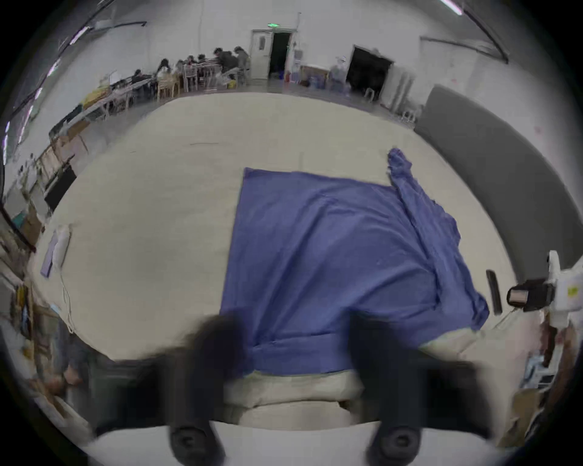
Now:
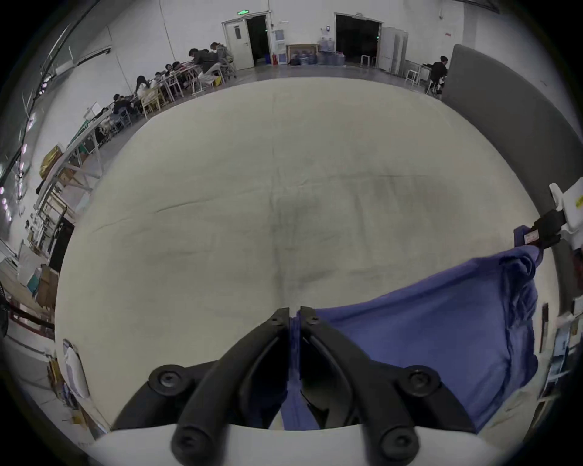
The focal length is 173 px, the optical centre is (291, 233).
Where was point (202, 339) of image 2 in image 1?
[200, 190]
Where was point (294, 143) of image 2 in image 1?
[277, 128]
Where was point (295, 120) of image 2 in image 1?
[282, 118]
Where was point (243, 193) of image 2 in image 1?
[242, 142]
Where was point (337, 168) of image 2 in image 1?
[297, 141]
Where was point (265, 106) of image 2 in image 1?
[266, 108]
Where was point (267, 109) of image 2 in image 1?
[267, 110]
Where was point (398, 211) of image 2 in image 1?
[326, 161]
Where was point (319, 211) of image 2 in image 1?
[280, 153]
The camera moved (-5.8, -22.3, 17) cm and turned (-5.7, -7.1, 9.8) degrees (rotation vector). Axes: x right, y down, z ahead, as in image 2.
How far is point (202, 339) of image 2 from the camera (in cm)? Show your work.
In image 1: (200, 190)
Lens distortion: too large to triangulate
Estimated depth ≈ 16.8 cm
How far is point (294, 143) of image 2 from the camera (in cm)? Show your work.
In image 1: (277, 128)
Lens distortion: too large to triangulate
Estimated depth ≈ 32.9 cm
